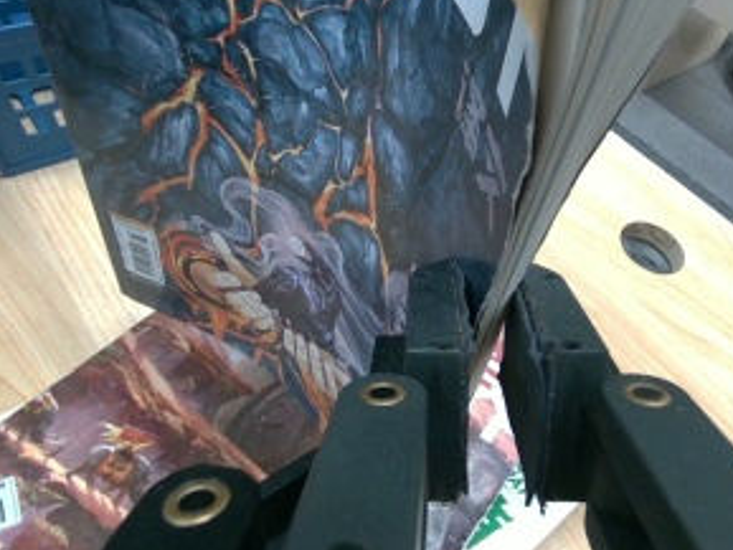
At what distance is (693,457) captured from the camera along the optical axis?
0.055 metres

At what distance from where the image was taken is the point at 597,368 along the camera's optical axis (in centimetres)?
7.3

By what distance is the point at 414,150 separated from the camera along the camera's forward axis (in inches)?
4.03

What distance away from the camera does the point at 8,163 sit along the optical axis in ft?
1.158

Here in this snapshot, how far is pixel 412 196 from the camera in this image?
11.1cm

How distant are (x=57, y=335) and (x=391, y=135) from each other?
257mm

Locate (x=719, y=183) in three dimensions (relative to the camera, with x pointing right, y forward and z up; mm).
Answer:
(930, 1345, 241)

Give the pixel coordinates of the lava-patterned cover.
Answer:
(277, 130)

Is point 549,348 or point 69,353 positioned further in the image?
point 69,353

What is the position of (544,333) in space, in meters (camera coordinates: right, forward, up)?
(0.026, 0.079, -0.009)

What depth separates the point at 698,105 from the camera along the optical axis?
1550mm

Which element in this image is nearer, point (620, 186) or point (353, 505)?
point (353, 505)

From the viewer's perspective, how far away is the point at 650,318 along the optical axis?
33.9 cm

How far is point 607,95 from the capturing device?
6.8 cm

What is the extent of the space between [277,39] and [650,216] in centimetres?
36.6

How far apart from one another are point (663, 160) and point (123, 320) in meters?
1.447

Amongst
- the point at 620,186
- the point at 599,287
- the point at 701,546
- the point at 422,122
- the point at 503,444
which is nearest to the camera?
the point at 701,546

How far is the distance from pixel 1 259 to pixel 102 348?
9.9cm
